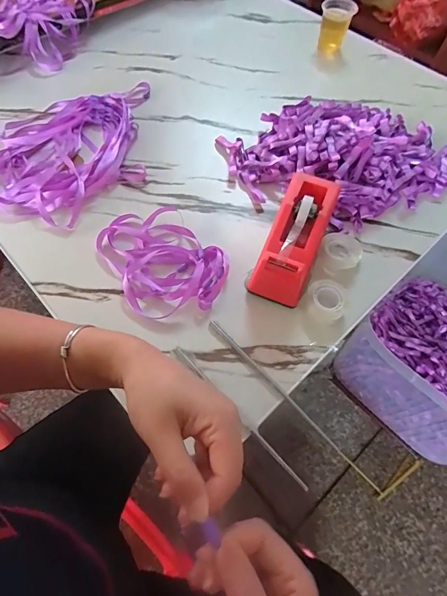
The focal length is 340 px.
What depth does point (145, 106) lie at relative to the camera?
23.17 inches

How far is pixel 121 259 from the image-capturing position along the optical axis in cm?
41.3

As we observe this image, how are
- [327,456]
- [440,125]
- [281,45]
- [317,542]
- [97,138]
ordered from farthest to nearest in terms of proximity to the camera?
[327,456]
[317,542]
[281,45]
[440,125]
[97,138]

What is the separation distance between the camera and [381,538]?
36.27 inches

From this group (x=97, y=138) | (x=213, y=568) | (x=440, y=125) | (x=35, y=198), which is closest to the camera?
(x=213, y=568)

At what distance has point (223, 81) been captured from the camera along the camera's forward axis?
0.63 m

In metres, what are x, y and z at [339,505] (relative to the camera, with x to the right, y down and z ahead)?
(0.321, 0.579, 0.950)

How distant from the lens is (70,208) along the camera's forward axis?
1.493 feet

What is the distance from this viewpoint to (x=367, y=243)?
1.502 feet

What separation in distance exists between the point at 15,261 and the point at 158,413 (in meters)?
0.33

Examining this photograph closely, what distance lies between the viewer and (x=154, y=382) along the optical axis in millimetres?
222

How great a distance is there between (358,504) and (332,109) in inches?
38.84

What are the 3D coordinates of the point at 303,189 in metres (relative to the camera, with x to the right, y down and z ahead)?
(0.092, -0.126, 0.400)

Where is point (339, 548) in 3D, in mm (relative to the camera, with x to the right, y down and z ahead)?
(304, 662, 897)

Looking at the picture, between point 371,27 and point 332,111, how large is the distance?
1373mm

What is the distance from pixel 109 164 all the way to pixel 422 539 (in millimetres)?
1183

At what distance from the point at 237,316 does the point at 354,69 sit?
24.63 inches

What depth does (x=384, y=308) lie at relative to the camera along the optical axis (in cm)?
82.0

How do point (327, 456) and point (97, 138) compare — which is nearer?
point (97, 138)

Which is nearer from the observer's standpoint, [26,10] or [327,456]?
[26,10]

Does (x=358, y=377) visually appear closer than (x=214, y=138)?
No

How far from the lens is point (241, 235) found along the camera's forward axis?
17.72 inches

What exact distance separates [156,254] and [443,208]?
0.41 metres
